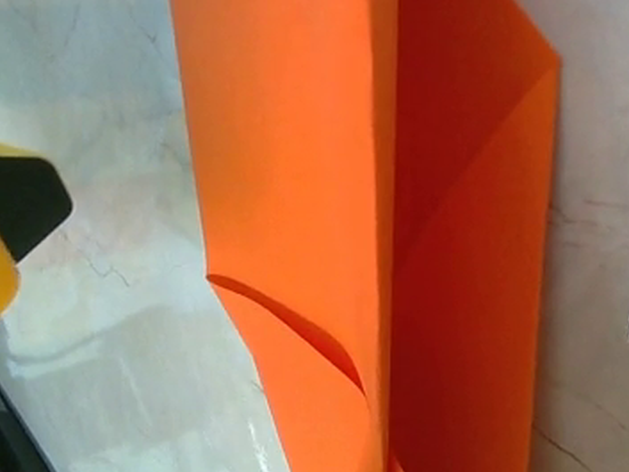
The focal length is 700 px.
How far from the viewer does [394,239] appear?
98 mm

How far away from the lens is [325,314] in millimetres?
121

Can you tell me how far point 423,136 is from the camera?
91mm

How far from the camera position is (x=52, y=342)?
297mm

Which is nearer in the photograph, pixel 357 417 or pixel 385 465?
pixel 385 465

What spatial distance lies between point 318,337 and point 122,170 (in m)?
0.089

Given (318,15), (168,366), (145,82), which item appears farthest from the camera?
(168,366)

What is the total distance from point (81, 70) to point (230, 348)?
0.090 m

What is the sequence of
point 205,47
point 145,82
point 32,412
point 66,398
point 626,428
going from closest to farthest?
1. point 626,428
2. point 205,47
3. point 145,82
4. point 66,398
5. point 32,412

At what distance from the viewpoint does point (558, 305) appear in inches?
3.23

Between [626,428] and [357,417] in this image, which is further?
[357,417]

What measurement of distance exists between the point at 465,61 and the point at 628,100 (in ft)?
0.069

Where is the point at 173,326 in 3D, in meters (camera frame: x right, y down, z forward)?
(-0.036, 0.024, 0.184)

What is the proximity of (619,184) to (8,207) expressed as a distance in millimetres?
149

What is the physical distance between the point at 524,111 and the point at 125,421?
0.647 ft

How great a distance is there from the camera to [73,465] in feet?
1.055

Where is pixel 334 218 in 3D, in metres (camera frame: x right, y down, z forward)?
(0.003, -0.003, 0.112)

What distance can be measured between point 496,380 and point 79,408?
9.33 inches

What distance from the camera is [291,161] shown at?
4.71 inches

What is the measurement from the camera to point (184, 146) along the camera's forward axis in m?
0.156

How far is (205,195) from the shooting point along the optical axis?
0.151m

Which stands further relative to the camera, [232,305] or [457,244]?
[232,305]

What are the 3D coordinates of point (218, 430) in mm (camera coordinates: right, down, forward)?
(-24, 49, 176)
